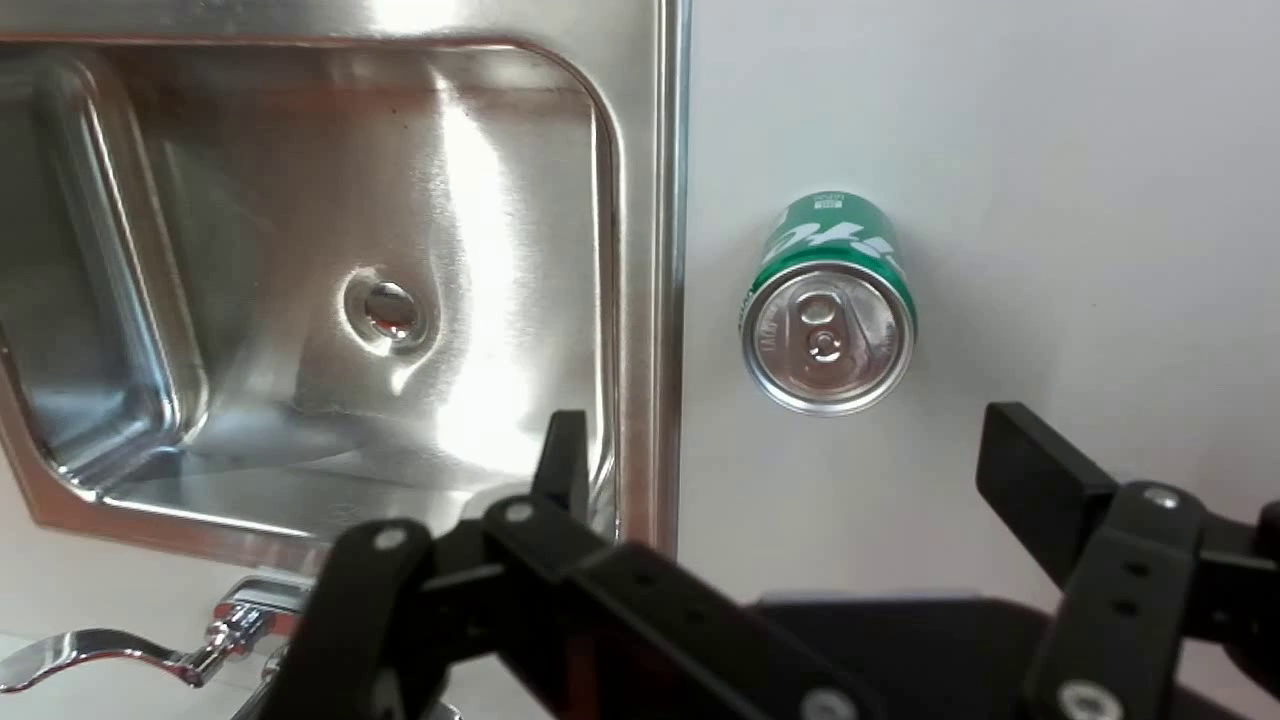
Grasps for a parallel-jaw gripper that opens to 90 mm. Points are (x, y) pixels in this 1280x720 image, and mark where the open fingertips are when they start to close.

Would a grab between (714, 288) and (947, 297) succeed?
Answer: Yes

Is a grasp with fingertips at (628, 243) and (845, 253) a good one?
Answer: No

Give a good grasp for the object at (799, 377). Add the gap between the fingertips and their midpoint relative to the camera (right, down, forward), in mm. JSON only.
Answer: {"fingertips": [[718, 304], [940, 316]], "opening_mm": 80, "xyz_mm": [67, -19, 271]}

